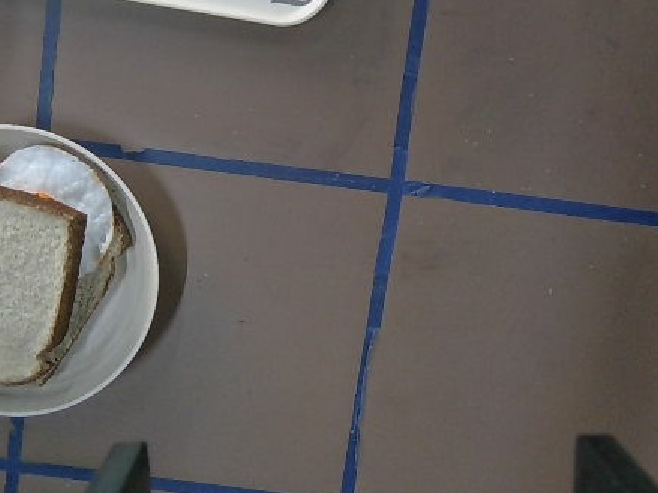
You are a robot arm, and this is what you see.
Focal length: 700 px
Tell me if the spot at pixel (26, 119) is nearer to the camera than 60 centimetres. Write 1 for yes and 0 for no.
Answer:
1
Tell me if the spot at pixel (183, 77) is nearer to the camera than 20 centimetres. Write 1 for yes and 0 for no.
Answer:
0
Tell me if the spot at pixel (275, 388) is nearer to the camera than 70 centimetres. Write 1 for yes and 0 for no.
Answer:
1
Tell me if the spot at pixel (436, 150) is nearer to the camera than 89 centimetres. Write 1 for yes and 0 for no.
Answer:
1
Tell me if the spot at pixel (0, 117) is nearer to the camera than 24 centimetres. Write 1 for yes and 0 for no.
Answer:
0
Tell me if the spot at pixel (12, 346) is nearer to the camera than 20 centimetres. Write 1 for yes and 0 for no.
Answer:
0
